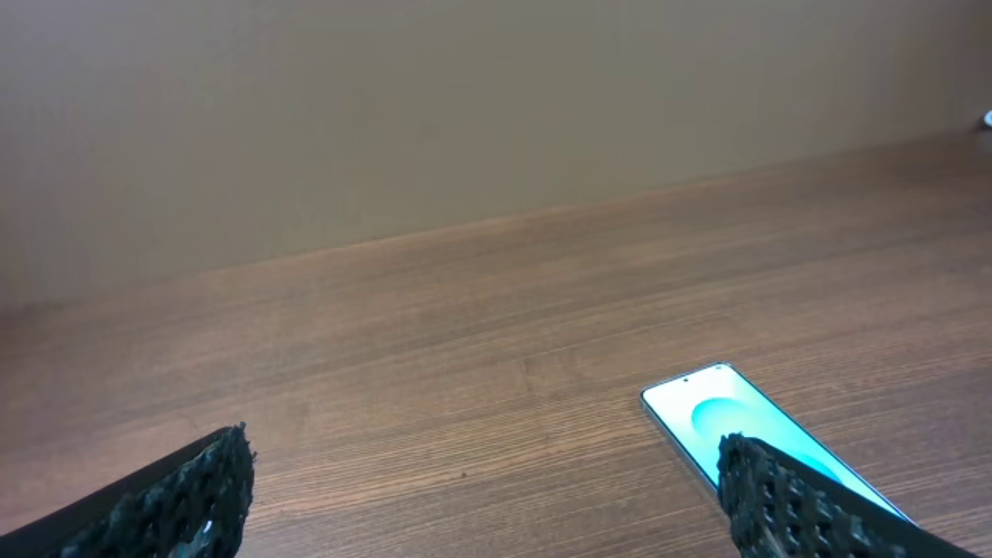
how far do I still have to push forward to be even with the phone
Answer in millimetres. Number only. 182
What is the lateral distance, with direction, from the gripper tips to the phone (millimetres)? right: 132
